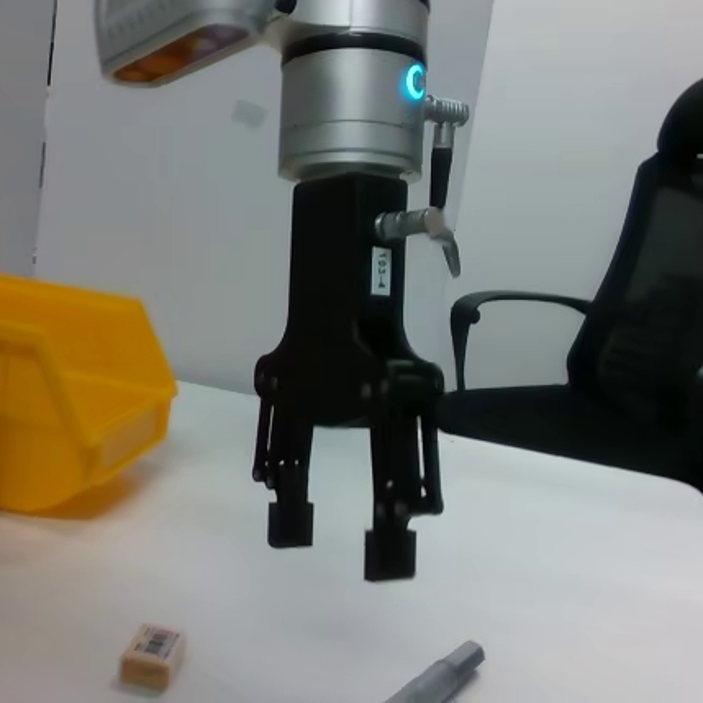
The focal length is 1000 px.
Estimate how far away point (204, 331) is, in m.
0.962
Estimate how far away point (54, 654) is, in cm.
45.8
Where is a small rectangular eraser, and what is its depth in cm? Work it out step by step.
Location: (154, 654)
Opposite edges: (127, 648), (172, 667)
Size in pixels = √((172 − 127)² + (667 − 648)²) = 49 px
True size ≈ 2.2 cm
Distance = focal length × true size / size in pixels = 1000 × 2.2 / 49 = 44.9 cm
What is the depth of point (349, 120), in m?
0.388
